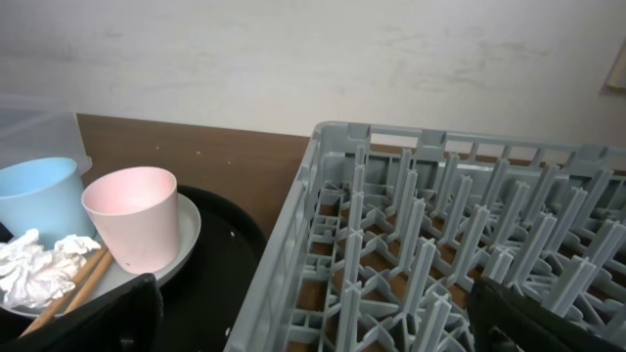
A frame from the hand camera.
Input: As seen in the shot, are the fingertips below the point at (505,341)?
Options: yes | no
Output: no
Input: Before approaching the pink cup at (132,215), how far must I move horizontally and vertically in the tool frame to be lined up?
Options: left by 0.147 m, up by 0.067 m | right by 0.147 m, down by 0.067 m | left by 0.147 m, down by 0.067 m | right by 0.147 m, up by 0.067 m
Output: left by 0.147 m, down by 0.067 m
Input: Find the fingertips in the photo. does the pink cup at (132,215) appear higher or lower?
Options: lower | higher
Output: higher
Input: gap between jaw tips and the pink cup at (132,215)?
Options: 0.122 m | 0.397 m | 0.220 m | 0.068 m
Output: 0.220 m
